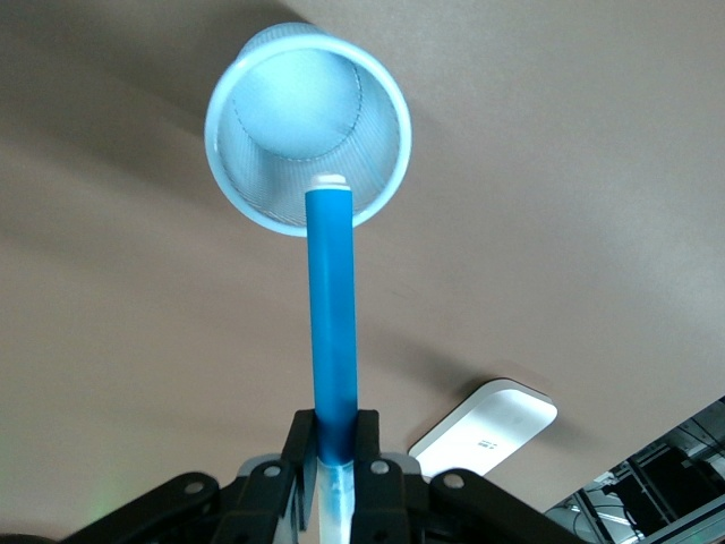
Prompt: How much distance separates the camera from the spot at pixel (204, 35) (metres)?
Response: 0.239 m

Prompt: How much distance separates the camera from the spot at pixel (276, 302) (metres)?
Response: 0.359 m

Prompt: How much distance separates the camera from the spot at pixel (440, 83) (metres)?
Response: 0.279 m

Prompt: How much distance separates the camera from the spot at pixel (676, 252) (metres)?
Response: 0.411 m

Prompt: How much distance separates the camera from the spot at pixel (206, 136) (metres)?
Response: 0.180 m

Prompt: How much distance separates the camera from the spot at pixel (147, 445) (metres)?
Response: 0.436 m

